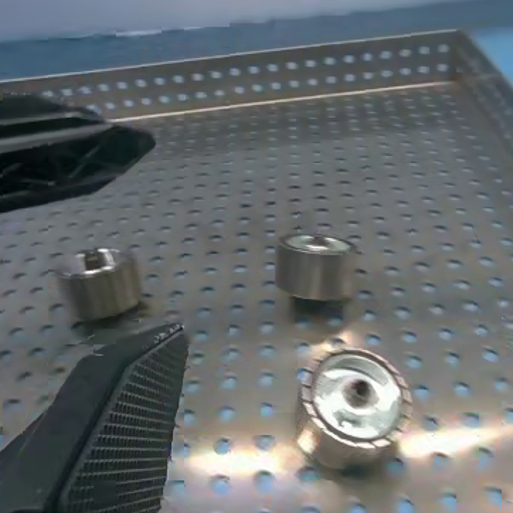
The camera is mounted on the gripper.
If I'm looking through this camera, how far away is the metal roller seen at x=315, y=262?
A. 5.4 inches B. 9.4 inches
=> B. 9.4 inches
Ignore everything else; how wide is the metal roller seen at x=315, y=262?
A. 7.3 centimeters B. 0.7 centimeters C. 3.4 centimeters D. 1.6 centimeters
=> C. 3.4 centimeters
